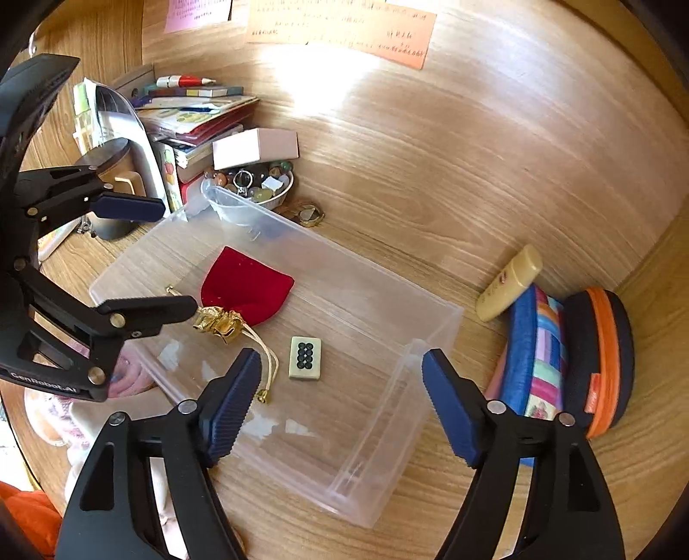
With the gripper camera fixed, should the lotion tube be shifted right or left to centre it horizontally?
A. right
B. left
B
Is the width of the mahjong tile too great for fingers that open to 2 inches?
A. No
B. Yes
A
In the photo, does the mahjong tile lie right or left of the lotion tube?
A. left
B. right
A
